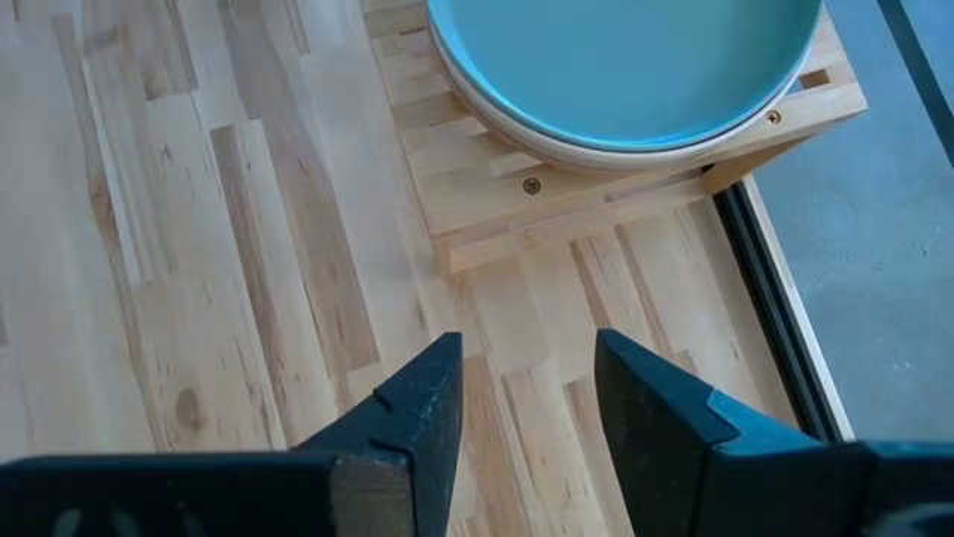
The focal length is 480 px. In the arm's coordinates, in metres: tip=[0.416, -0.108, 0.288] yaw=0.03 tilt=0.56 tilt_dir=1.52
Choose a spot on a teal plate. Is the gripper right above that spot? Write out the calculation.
Teal plate: at (623, 75)
Spot straight below the gripper: (481, 361)
Offset right in the image ≈ 0.060 m
Offset up in the image ≈ 0.134 m
Image right, in the arm's axes = (cos(yaw), sin(yaw)) = (cos(0.03), sin(0.03)) = (1.000, 0.030)
Image up, in the arm's axes = (-sin(yaw), cos(yaw)) = (-0.030, 1.000)
Move = offset right · image right + offset up · image up = 0.060 · (1.000, 0.030) + 0.134 · (-0.030, 1.000) = (0.056, 0.136) m
Target = tip + move = (0.416, -0.108) + (0.056, 0.136) = (0.472, 0.028) m
Length of the move = √(0.056² + 0.136²) = 0.147 m
Lined up (within 0.02 m)? 0.147 ≥ 0.02, so no
